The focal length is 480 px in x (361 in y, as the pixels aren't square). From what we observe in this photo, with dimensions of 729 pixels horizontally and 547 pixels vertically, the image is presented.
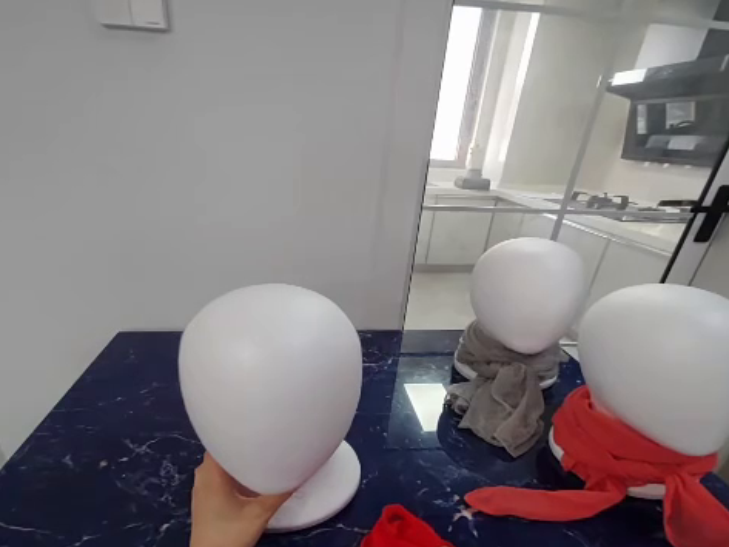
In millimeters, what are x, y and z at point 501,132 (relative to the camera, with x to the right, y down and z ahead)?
(875, -1189, 3213)

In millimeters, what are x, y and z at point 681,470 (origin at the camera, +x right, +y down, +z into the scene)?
(315, 261, 464)

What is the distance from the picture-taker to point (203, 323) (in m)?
0.39

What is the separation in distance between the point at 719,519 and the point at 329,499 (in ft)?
1.19

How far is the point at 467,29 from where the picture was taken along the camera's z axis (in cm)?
322.4

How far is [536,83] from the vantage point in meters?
2.96

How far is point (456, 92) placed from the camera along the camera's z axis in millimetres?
3483

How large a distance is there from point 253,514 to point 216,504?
35 mm

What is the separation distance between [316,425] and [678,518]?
1.221ft

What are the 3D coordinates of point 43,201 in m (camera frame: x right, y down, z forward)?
(-0.837, -0.247, 1.247)

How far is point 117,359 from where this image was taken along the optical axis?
0.75 m

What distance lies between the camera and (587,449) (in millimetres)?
514

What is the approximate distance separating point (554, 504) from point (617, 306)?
0.898 ft

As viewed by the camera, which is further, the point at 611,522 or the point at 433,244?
the point at 433,244

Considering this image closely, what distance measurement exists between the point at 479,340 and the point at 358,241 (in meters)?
0.33

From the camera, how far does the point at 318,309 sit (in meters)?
0.41

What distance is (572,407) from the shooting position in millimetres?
561

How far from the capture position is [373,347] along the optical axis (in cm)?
82.8

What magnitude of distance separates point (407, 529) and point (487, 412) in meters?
0.25
